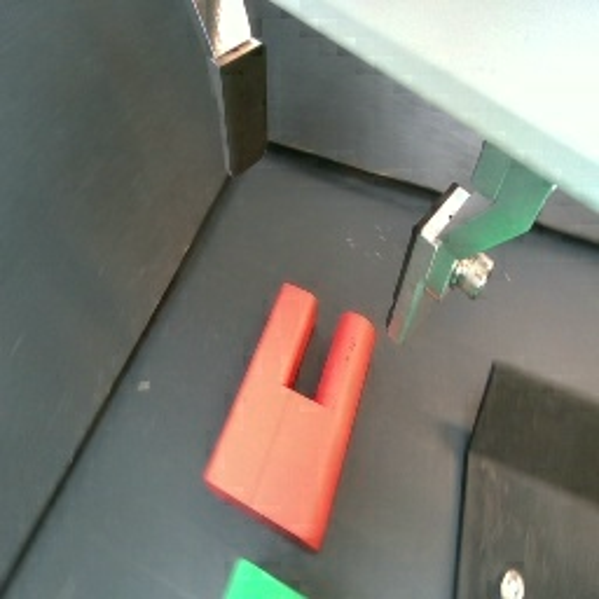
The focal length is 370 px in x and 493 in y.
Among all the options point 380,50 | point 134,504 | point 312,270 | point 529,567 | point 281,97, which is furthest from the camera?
point 281,97

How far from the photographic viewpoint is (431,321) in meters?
0.25

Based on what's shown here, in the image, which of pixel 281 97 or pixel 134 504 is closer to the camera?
pixel 134 504

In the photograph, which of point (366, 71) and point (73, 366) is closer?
point (73, 366)

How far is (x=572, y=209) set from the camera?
263 mm

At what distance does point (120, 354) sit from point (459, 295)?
227 mm

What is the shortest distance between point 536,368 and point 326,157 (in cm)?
19.2

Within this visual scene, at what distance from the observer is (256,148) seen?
17.2 centimetres

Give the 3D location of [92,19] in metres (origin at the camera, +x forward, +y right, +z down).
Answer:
(0.235, -0.130, -0.137)

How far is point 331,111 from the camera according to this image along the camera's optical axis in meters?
0.30

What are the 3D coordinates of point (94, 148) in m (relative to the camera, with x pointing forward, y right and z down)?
(0.228, -0.124, -0.072)

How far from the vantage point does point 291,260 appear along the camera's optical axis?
0.27m

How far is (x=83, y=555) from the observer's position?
189 millimetres

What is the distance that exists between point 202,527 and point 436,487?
12.8 centimetres

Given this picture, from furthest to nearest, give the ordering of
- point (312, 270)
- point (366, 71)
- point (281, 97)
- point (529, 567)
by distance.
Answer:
point (281, 97)
point (366, 71)
point (312, 270)
point (529, 567)

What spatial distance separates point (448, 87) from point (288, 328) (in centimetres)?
16.0

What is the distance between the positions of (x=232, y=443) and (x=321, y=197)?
0.17 metres

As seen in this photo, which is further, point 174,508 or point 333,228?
point 333,228

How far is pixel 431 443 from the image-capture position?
0.692 ft

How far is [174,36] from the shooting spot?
0.28 meters

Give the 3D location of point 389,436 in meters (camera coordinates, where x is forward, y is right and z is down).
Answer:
(0.214, 0.057, 0.059)

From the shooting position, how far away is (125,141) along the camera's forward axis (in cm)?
24.2

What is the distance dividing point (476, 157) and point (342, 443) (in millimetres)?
196
